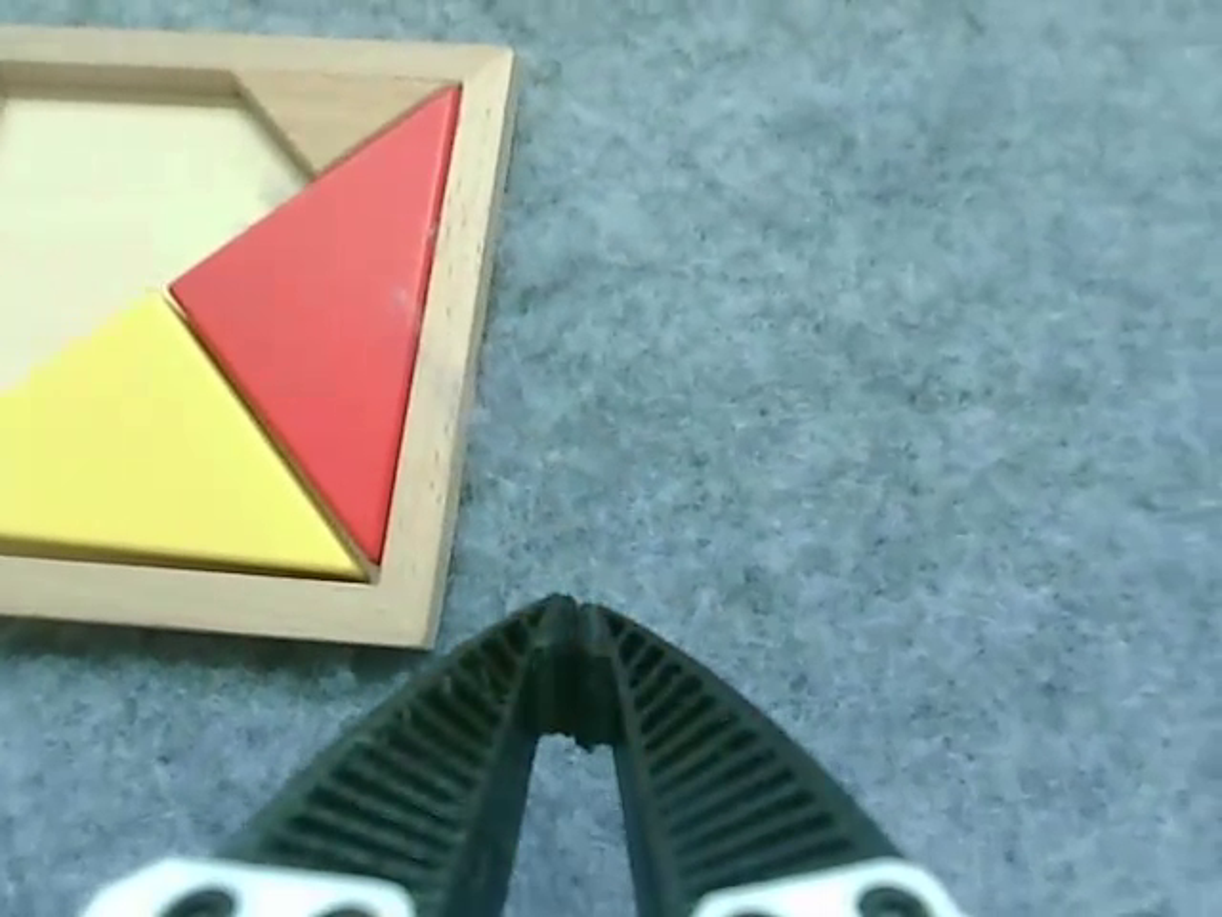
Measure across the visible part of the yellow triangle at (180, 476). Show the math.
True size: about 4.1 cm
Endpoints: (174, 564), (191, 337)
Size in pixels = sqrt((191 - 174)^2 + (564 - 337)^2) = 228 px
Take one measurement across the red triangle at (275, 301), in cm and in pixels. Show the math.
True size: about 4.6 cm
Endpoints: (175, 284), (419, 326)
Size in pixels = sqrt((419 - 175)^2 + (326 - 284)^2) = 248 px
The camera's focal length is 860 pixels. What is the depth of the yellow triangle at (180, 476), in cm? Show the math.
Distance from the camera = focal length * true size / size in pixels = 860 * 4.1 / 228 = 15.5 cm
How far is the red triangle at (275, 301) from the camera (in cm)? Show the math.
Distance from the camera = focal length * true size / size in pixels = 860 * 4.6 / 248 = 16.0 cm
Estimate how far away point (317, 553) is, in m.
0.144
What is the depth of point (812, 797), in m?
0.088
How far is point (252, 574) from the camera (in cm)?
14.5
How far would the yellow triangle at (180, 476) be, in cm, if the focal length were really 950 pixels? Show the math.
Distance from the camera = focal length * true size / size in pixels = 950 * 4.1 / 228 = 17.1 cm
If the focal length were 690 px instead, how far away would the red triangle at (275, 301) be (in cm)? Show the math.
Distance from the camera = focal length * true size / size in pixels = 690 * 4.6 / 248 = 12.8 cm
